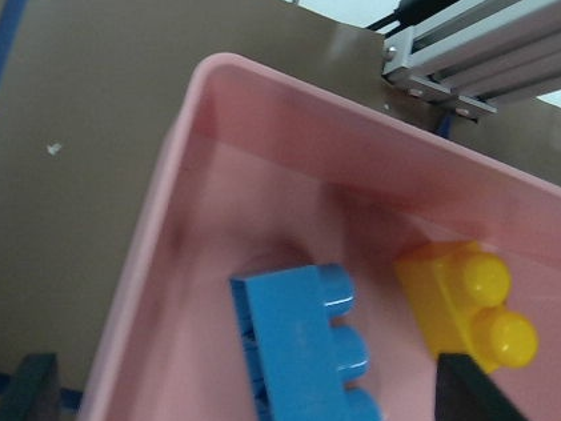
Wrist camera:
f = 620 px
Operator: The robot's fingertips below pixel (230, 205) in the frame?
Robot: Yes.
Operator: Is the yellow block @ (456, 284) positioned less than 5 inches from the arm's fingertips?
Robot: no
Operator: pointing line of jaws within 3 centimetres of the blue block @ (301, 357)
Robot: no
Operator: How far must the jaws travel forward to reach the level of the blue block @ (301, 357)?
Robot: About 130 millimetres along the axis.
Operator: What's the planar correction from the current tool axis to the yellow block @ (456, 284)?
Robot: It's 114 millimetres right and 32 millimetres down.
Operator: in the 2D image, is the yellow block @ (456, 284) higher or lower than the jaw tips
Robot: The yellow block @ (456, 284) is higher in the 2D image.
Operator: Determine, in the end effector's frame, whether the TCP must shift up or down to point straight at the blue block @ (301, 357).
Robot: It's down.
